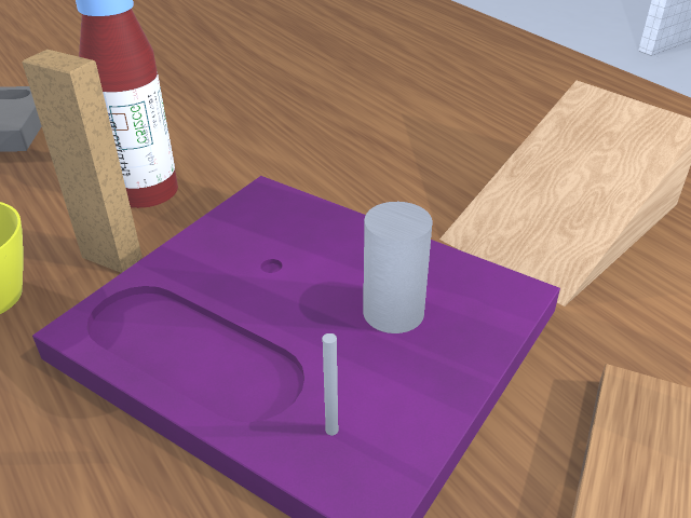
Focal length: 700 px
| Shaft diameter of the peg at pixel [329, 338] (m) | 0.005 m |
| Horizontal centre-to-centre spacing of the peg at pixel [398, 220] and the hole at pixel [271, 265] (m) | 0.073 m |
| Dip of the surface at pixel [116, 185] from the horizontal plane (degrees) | 90° |
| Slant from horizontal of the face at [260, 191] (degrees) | 0° |
